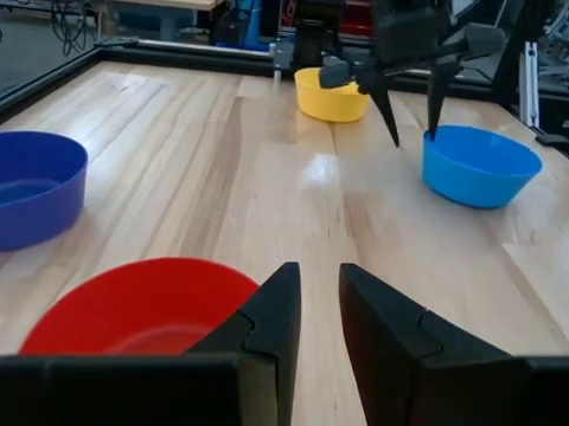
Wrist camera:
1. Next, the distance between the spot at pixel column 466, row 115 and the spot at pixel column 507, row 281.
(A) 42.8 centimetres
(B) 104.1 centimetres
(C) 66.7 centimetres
(A) 42.8 centimetres
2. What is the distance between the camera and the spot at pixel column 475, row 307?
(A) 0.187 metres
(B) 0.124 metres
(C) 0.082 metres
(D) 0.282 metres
(D) 0.282 metres
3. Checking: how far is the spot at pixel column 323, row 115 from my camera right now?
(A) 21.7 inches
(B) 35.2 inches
(A) 21.7 inches
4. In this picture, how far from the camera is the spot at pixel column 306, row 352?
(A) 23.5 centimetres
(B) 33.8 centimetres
(A) 23.5 centimetres
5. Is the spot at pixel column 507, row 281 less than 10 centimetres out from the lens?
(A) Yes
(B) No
(B) No
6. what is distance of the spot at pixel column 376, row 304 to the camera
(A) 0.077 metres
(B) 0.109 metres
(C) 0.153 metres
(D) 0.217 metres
(A) 0.077 metres
